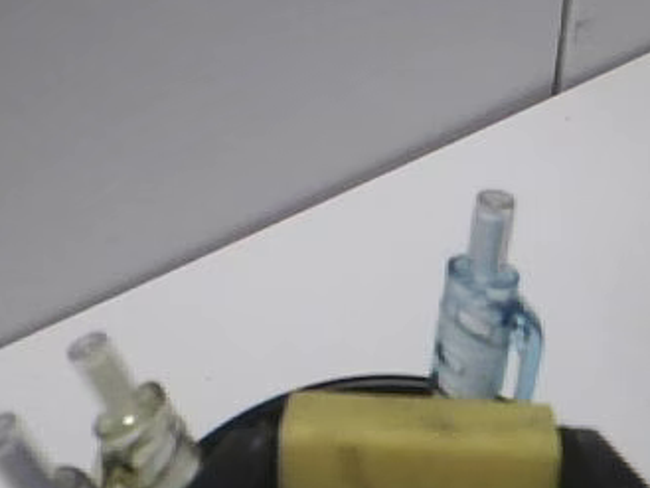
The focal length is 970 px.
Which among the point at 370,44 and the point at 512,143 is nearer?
the point at 370,44

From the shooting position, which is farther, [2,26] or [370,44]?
[370,44]

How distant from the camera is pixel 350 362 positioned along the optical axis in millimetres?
278

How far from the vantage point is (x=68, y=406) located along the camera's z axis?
0.276 metres

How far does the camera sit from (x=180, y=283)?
0.302m

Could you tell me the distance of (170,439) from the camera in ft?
0.442

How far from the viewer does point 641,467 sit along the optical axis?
0.247m

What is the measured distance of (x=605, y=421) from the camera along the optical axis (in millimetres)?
257

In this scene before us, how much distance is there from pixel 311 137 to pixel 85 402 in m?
0.103

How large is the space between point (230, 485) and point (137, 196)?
196mm

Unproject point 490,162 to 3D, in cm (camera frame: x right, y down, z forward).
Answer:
(5.6, -2.8, 32.7)

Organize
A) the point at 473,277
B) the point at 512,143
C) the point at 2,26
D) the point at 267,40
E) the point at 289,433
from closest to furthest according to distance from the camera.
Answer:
the point at 289,433
the point at 473,277
the point at 2,26
the point at 267,40
the point at 512,143

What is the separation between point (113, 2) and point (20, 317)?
0.333 feet

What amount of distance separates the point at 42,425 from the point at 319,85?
4.91 inches

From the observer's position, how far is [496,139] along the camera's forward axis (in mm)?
334

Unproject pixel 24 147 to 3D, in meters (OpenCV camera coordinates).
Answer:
(-0.077, -0.025, 0.258)

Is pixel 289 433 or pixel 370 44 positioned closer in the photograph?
pixel 289 433

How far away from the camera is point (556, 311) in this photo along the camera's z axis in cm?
28.2

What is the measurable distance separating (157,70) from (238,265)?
70mm

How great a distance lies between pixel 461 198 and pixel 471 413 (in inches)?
8.26

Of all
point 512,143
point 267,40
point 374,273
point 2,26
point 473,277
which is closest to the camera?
point 473,277

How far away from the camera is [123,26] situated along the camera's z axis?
0.249 metres

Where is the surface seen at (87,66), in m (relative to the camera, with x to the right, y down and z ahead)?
(-0.060, -0.045, 0.251)
